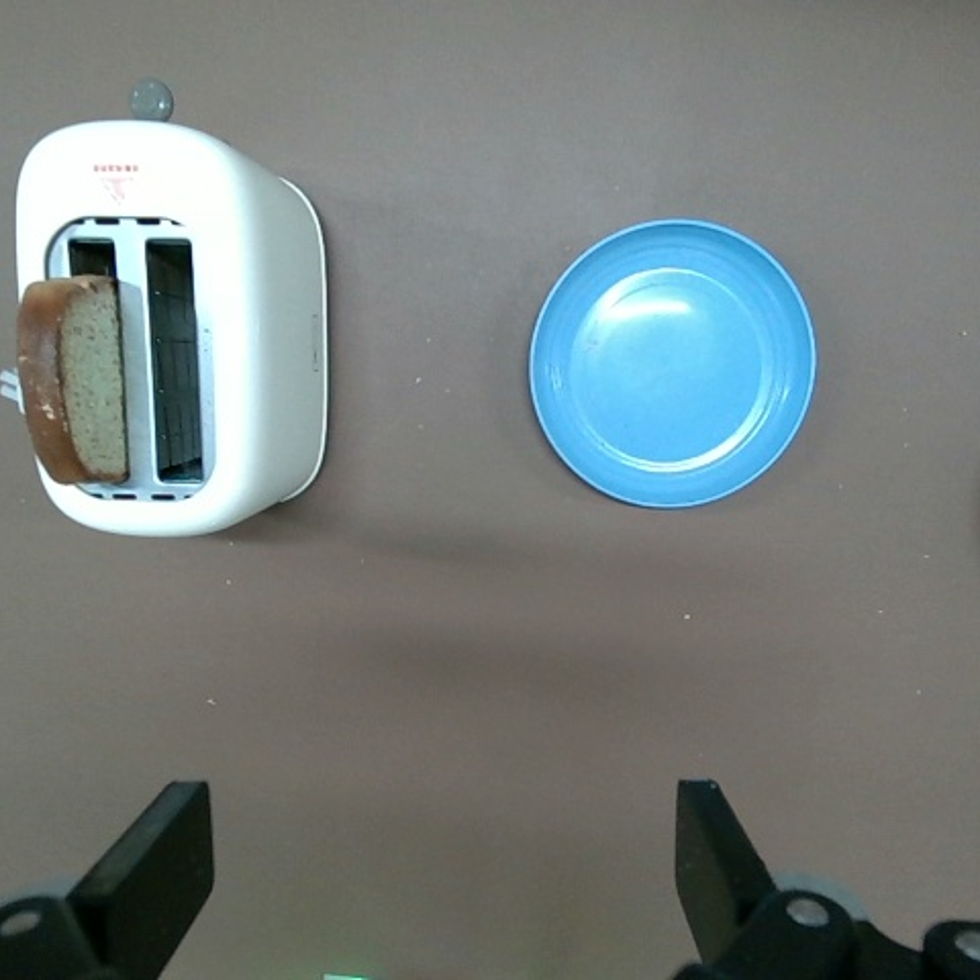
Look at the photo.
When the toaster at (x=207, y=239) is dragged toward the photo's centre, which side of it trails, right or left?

left

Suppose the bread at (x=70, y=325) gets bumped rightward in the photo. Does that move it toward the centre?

yes

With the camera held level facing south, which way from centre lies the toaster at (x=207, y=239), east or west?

east

